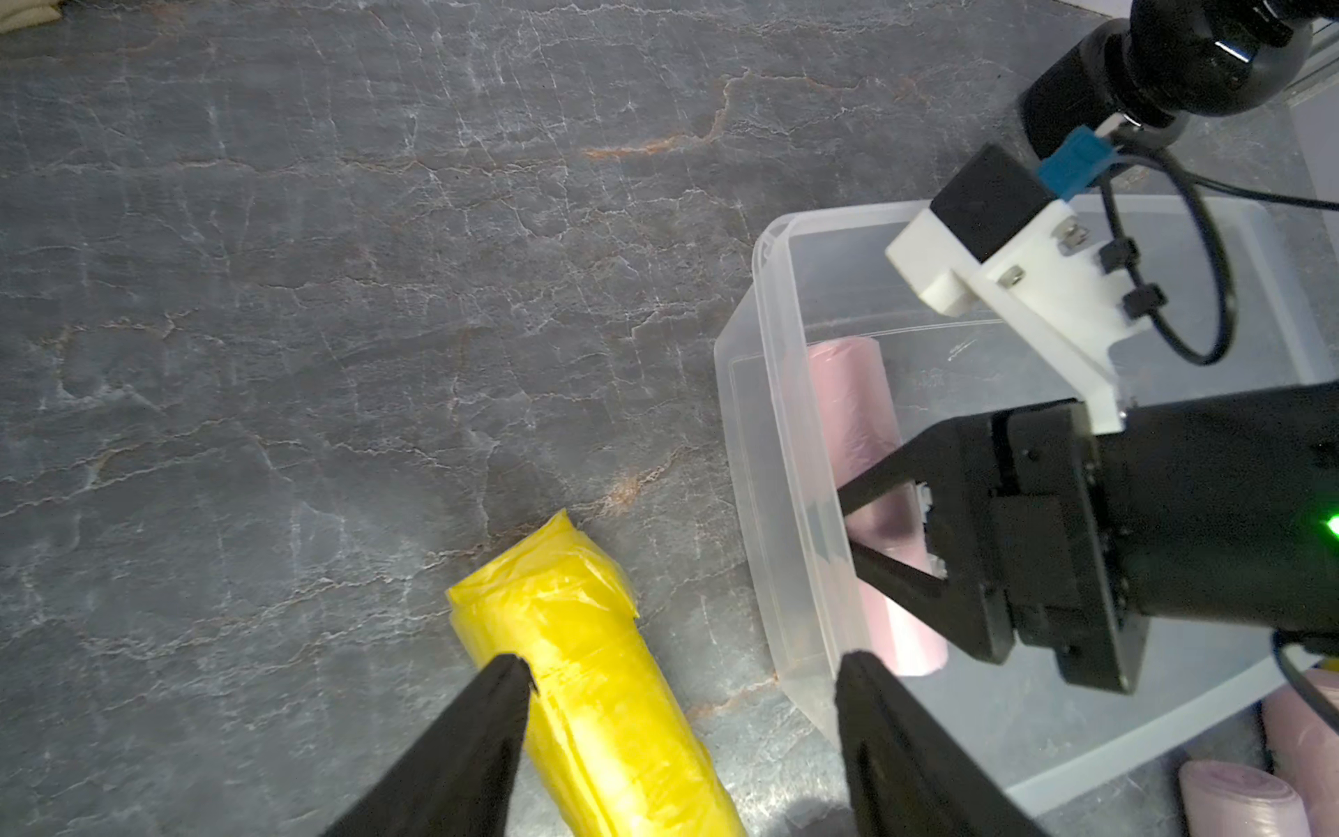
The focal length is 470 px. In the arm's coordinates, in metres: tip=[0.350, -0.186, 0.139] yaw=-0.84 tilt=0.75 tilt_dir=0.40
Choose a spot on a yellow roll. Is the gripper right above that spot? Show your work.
Yellow roll: at (602, 689)
Going straight down, the gripper lands at: (609, 613)
Gap right in the picture ≈ -0.002 m
Gap up in the picture ≈ -0.022 m
Picture right, in the arm's axes = (cos(yaw), sin(yaw)) = (cos(-0.84), sin(-0.84)) = (0.667, -0.745)
Picture up, in the arm's axes = (-sin(yaw), cos(yaw)) = (0.745, 0.667)
Move = gap right × picture right + gap up × picture up = -0.002 × (0.667, -0.745) + (-0.022) × (0.745, 0.667) = (-0.018, -0.013) m
New position = tip + move = (0.350, -0.186) + (-0.018, -0.013) = (0.332, -0.199) m
Length of the move = √((-0.018)² + (-0.013)²) = 0.022 m
Lined up (within 0.02 m)? 0.022 ≥ 0.02, so no
